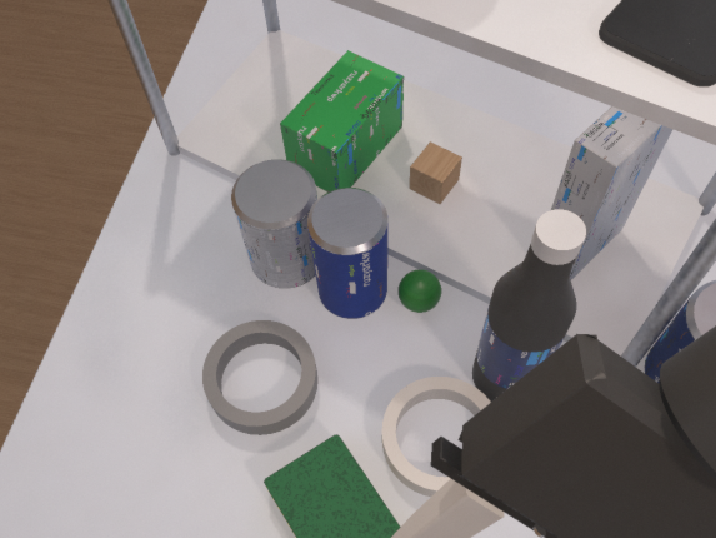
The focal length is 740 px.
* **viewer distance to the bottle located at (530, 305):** 512mm
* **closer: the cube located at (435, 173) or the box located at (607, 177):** the box
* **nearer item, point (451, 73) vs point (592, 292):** point (592, 292)
